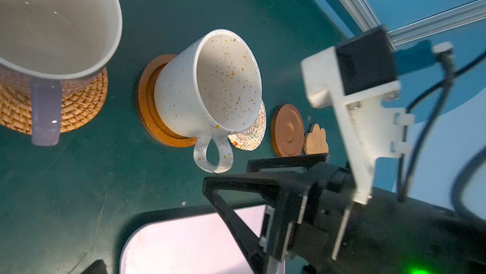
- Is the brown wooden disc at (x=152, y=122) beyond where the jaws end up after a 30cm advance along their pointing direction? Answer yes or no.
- No.
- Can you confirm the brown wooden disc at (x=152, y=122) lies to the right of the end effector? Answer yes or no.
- No.
